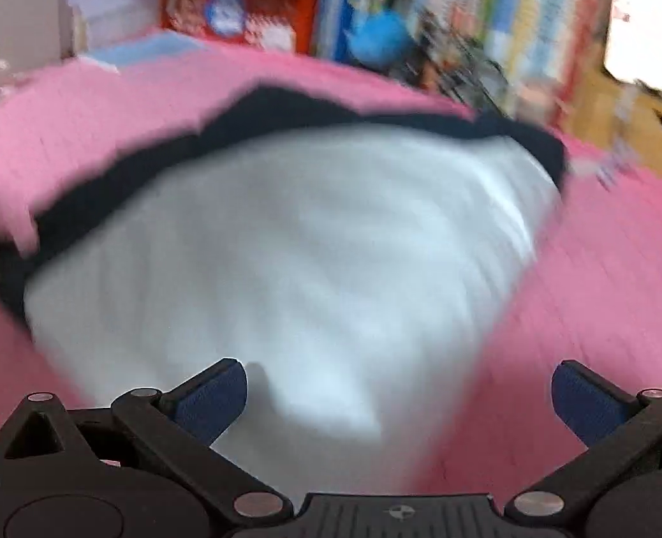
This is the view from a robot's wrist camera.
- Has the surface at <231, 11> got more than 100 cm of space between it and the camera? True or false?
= False.
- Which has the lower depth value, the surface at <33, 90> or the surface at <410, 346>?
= surface at <410, 346>
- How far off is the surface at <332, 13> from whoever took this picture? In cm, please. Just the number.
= 57.6
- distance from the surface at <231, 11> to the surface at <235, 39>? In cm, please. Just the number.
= 4.6
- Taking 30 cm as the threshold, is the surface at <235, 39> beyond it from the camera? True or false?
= True.
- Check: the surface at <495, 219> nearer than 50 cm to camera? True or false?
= True.
